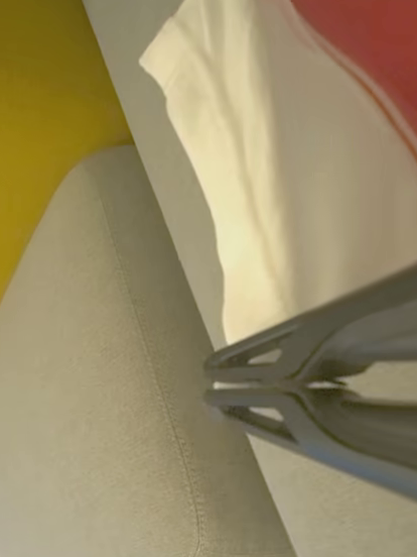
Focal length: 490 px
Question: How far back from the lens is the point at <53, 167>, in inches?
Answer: approximately 29.1 inches

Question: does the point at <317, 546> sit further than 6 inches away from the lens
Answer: yes

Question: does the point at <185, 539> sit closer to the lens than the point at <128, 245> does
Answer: yes

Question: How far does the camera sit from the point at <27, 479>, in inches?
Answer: approximately 26.5 inches

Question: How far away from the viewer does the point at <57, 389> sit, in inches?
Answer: approximately 24.3 inches

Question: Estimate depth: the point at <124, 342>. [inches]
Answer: approximately 20.9 inches

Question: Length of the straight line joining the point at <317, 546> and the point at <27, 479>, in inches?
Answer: approximately 20.6 inches

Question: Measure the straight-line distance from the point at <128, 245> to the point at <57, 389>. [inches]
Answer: approximately 8.2 inches

